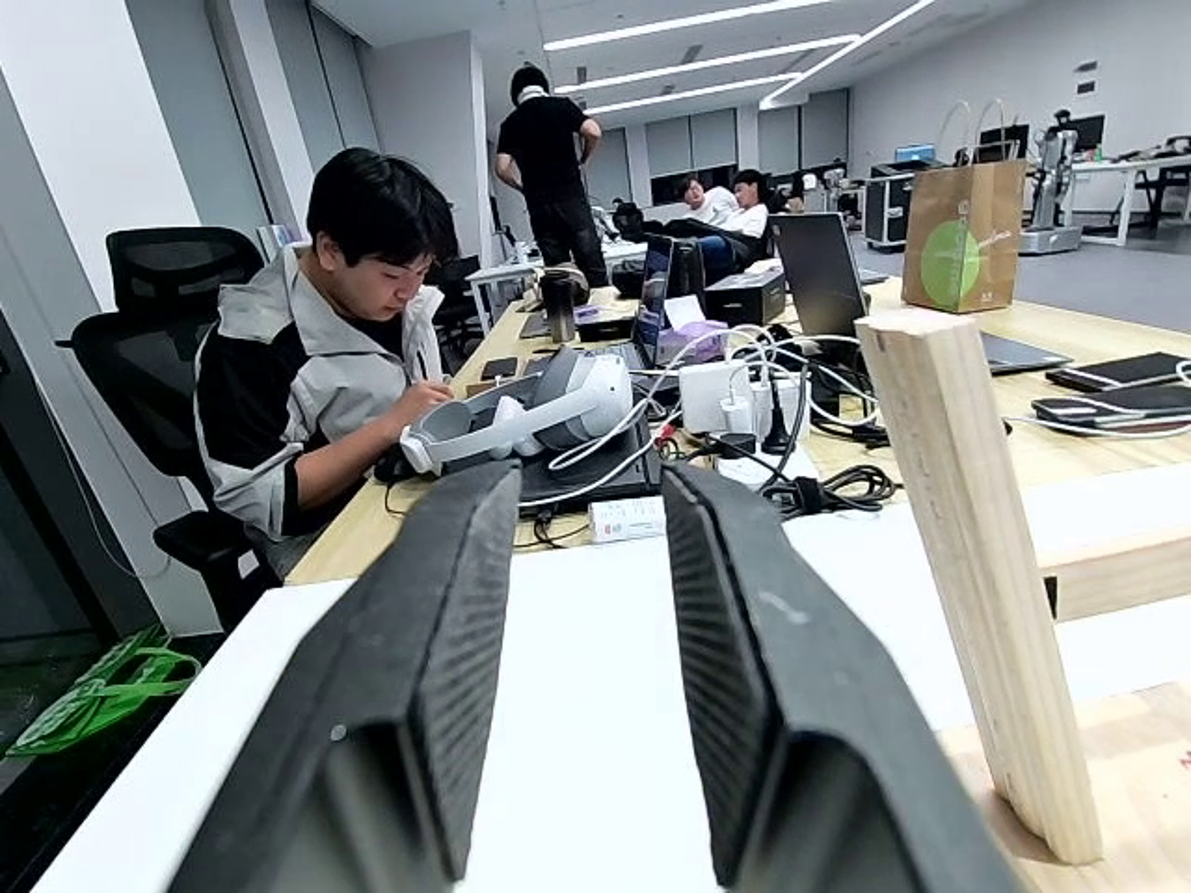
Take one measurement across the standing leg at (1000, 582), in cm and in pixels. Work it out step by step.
Real size ≈ 3.4 cm
Opposite edges: (941, 600), (1039, 571)
Size in pixels = √((1039 − 941)² + (600 − 571)²) = 102 px
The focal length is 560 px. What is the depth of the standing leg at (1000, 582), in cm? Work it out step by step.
Distance = focal length × real size ÷ size in pixels = 560 × 3.4 ÷ 102 = 18.7 cm
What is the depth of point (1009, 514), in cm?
17.3
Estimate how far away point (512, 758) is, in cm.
31.9
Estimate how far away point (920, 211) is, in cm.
120.3
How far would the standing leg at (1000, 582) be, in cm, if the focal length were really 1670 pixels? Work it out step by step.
Distance = focal length × real size ÷ size in pixels = 1670 × 3.4 ÷ 102 = 55.7 cm
